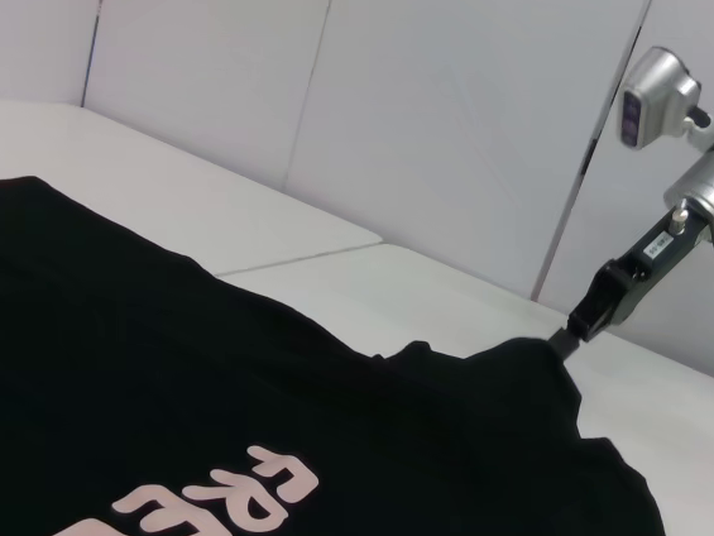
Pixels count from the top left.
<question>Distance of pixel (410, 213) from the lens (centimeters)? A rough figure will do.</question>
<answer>It's roughly 96 cm from the lens.</answer>
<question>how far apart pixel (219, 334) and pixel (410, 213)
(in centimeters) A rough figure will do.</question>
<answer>It comes to 45 cm.</answer>
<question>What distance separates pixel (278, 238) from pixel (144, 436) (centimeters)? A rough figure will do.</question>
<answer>45 cm</answer>
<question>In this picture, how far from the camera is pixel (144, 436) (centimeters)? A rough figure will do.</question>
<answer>It's about 41 cm away.</answer>
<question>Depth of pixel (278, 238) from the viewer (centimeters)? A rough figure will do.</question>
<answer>I'd say 84 cm.</answer>
